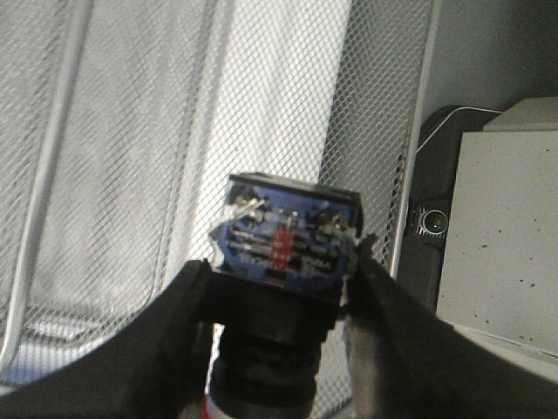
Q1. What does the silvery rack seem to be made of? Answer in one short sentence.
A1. It seems to be made of metal mesh.

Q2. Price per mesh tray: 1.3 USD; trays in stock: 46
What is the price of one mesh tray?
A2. 1.3 USD

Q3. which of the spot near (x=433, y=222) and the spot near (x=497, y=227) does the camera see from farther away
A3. spot near (x=433, y=222)

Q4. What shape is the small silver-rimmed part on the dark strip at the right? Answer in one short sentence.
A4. It is round.

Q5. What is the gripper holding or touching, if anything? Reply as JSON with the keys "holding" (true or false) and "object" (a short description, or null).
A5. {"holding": true, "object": "dark object with a blue, white and red label"}

